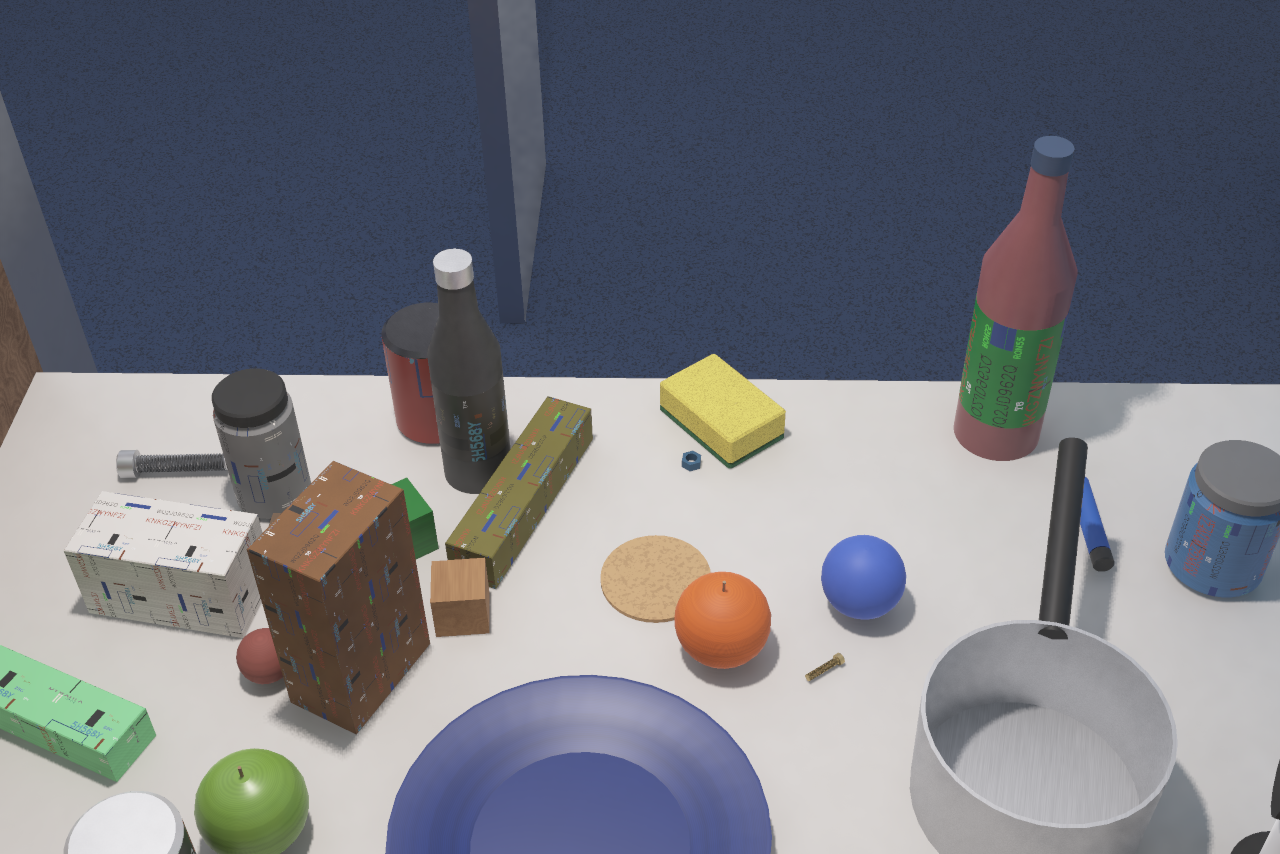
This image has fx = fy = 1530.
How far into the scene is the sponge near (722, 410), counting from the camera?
It's roughly 1.35 m from the lens.
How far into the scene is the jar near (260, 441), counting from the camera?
It's roughly 1.24 m from the lens.
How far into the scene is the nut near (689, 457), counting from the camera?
It's roughly 1.35 m from the lens.
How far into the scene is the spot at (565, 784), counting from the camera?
It's roughly 1.11 m from the lens.
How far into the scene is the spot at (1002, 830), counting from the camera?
It's roughly 0.99 m from the lens.
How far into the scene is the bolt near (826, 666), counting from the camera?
It's roughly 1.18 m from the lens.
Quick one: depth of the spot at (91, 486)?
I'd say 1.34 m.
